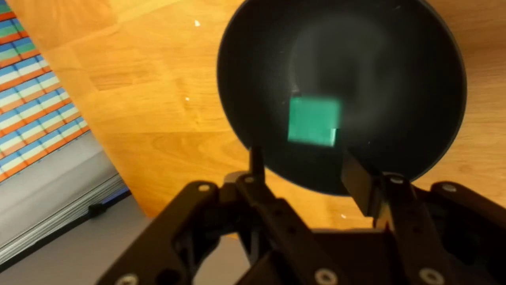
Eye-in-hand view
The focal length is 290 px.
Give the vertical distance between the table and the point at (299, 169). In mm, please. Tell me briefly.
Relative to the table, the height of the point at (299, 169) is 43 mm.

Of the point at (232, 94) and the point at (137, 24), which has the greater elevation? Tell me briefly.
Of the point at (232, 94) and the point at (137, 24), the point at (232, 94) is higher.

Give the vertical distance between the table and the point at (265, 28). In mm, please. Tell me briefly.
The point at (265, 28) is 21 mm above the table.

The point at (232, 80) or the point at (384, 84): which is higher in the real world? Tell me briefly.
The one that's higher is the point at (232, 80).

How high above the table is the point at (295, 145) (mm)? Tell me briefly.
The point at (295, 145) is 23 mm above the table.

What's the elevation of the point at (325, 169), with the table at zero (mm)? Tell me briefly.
Relative to the table, the height of the point at (325, 169) is 34 mm.

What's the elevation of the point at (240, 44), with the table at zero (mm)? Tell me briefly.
The point at (240, 44) is 35 mm above the table.

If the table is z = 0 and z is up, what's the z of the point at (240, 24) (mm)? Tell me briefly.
Relative to the table, the height of the point at (240, 24) is 38 mm.

